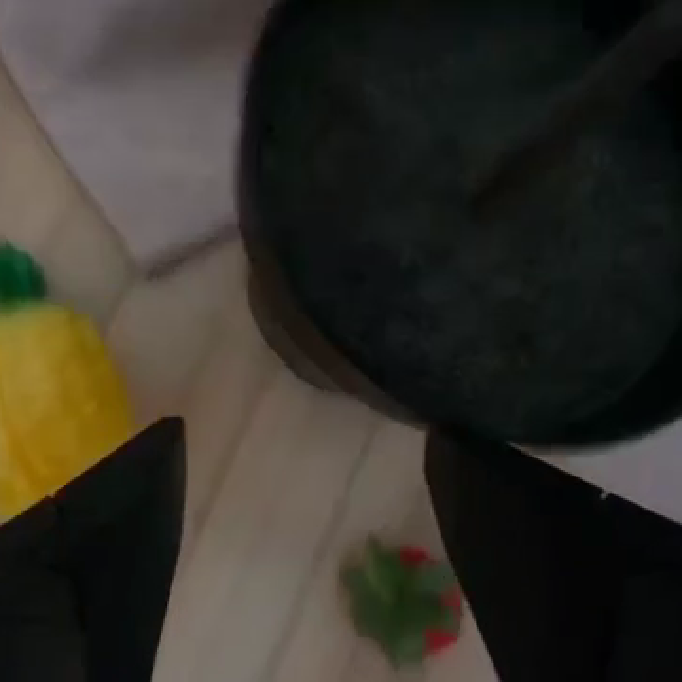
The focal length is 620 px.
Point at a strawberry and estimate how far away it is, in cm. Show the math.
Location: (402, 597)
Endpoints: (355, 549), (450, 644)
Apparent span = sqrt((450 - 355)**2 + (644 - 549)**2) = 134 px
True span ~ 3.9 cm
Distance = focal length * true span / apparent span = 620 * 3.9 / 134 = 18.0 cm
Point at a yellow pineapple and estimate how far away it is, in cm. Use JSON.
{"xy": [31, 396], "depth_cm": 14.8}
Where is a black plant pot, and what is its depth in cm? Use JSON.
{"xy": [514, 209], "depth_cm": 13.2}
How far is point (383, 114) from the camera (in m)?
0.13
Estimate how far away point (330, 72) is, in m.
0.13
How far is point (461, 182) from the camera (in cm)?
13.1
